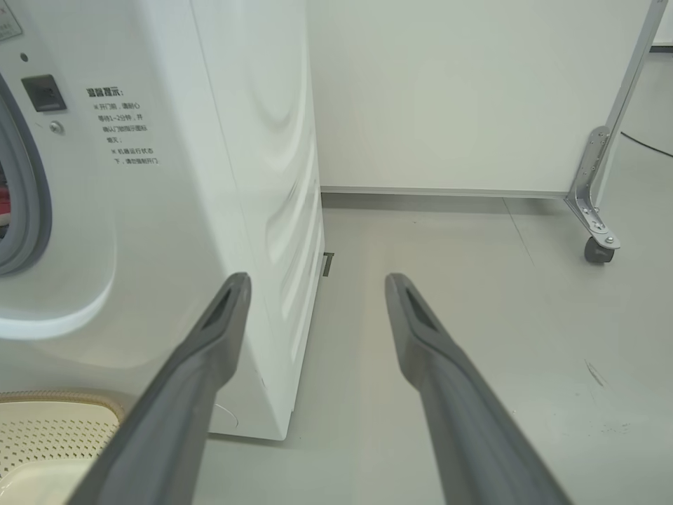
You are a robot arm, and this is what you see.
As the crow flies, the spot at [264, 357] to the caster wheel seen at [599, 248] is 73cm.
Between the spot at [68, 438] and the spot at [186, 267], the distance is 38cm.
The distance from the camera to the spot at [49, 359] is 36cm.
